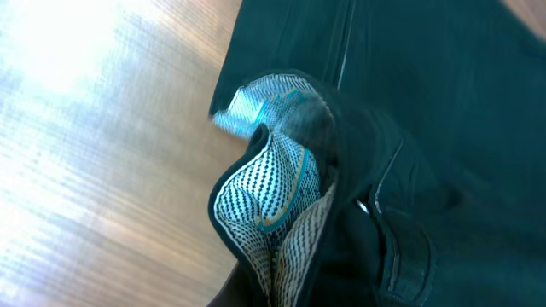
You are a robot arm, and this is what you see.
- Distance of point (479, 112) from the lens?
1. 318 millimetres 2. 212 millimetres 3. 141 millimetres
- 1.
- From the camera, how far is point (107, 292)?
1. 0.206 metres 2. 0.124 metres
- 1.
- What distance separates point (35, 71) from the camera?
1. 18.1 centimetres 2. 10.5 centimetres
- 1.
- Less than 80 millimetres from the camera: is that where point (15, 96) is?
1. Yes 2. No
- 2.
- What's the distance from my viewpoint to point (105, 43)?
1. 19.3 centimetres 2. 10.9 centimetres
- 1.
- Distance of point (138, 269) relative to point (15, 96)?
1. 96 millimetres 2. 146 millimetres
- 2.
